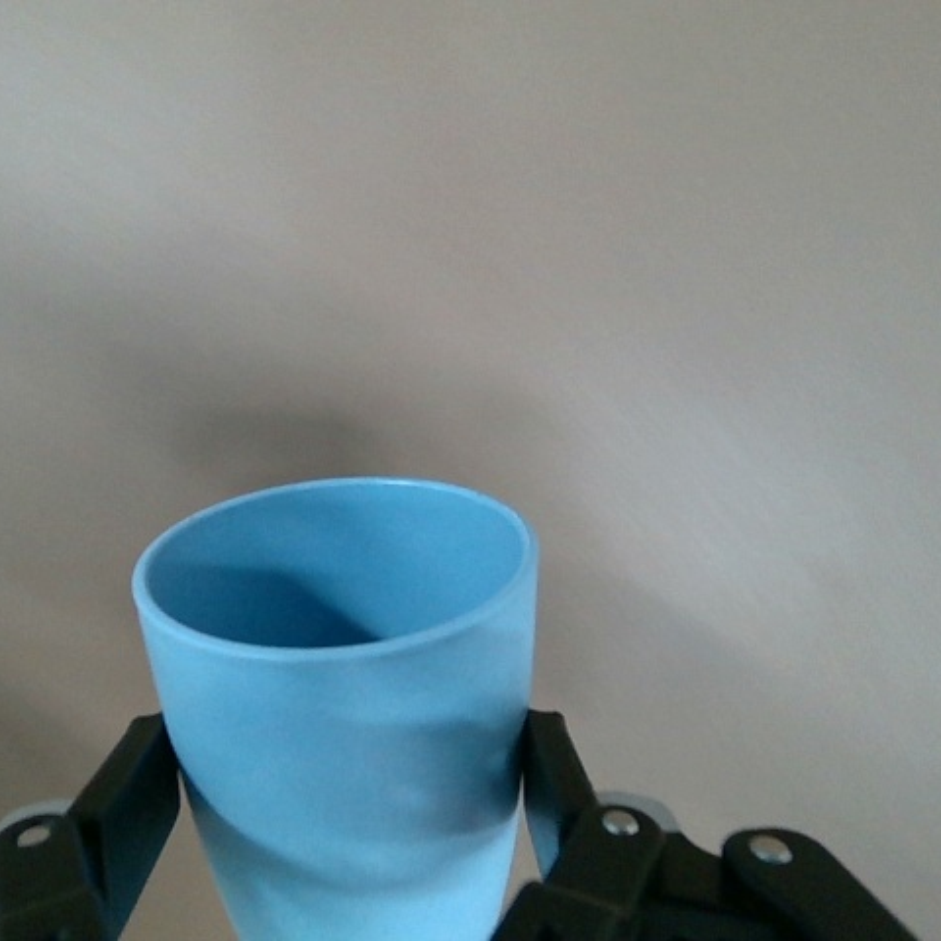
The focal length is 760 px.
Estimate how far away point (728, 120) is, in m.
0.24
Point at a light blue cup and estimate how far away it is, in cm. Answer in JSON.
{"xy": [342, 626], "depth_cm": 18.8}
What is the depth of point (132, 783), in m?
0.13
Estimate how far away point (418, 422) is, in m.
0.26
